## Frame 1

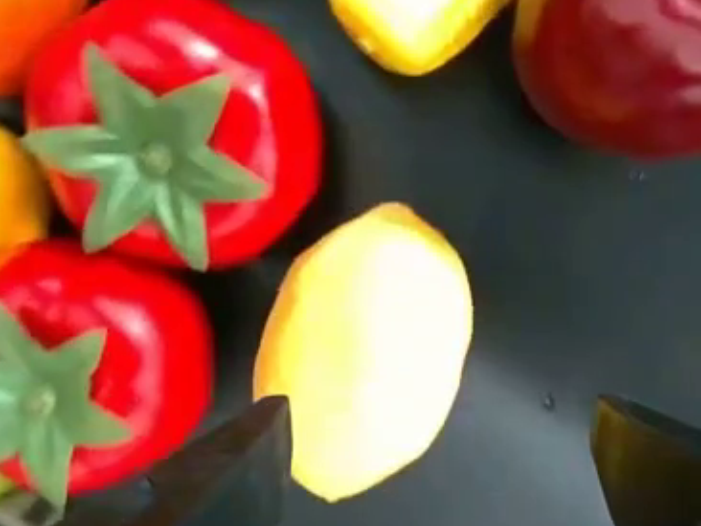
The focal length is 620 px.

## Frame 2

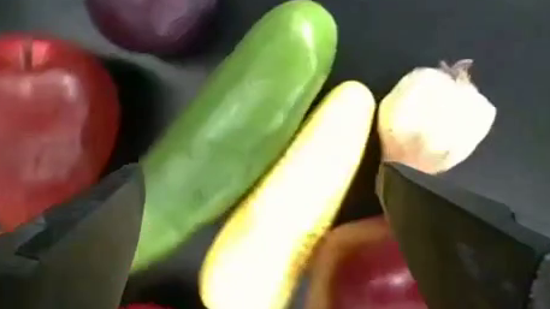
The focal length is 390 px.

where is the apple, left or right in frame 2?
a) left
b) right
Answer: a
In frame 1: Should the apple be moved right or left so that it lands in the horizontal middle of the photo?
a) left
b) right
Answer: a
